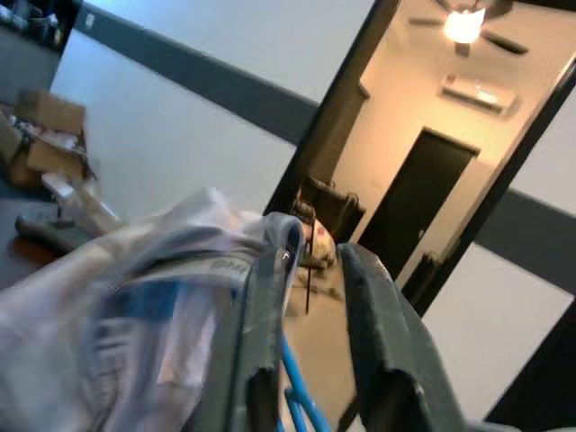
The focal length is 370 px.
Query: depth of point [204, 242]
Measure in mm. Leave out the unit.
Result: 129
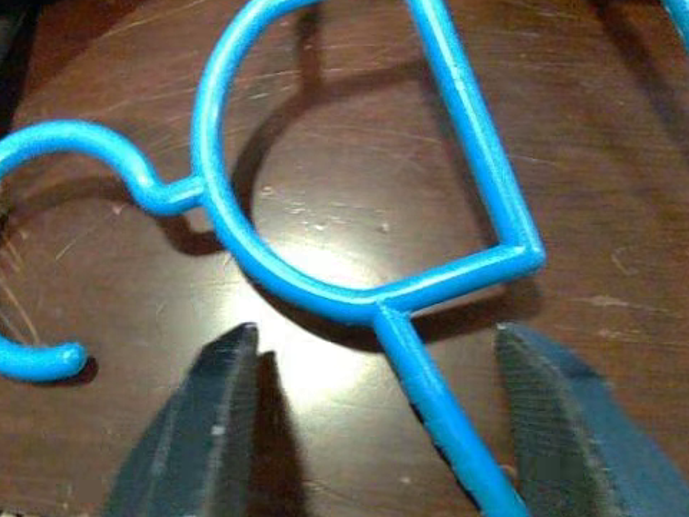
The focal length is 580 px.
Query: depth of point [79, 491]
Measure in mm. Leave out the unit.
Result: 111
